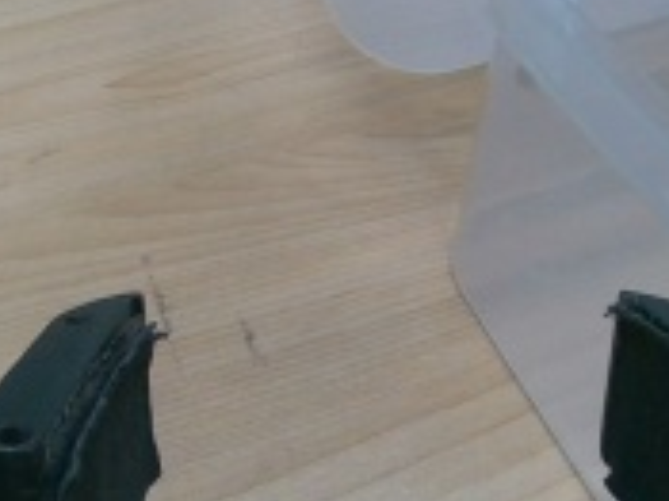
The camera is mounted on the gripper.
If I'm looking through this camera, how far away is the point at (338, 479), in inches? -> 8.2 inches
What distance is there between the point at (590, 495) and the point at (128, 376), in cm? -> 15.6 centimetres
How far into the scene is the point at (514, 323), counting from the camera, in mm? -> 222 millimetres
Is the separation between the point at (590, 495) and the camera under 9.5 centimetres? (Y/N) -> N
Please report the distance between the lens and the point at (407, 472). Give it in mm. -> 210 millimetres
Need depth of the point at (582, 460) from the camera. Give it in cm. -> 21.1 centimetres
